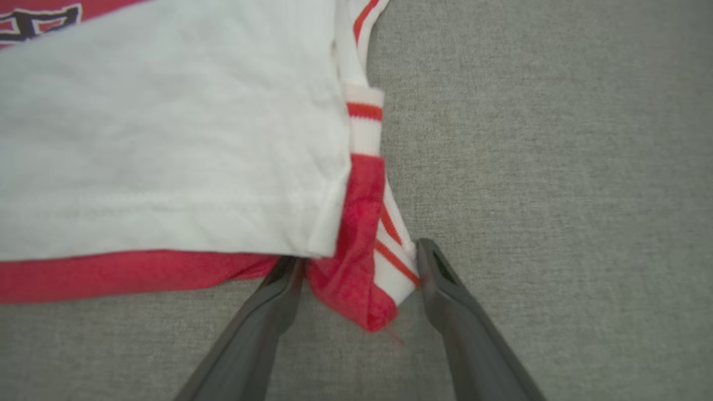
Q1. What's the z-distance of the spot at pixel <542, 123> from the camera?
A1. Depth: 4.3 in.

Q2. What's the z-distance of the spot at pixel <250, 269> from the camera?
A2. That's 3.6 in.

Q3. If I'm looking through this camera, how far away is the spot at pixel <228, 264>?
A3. About 3.5 in from the camera.

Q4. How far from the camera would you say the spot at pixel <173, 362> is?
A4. 3.2 in or so.

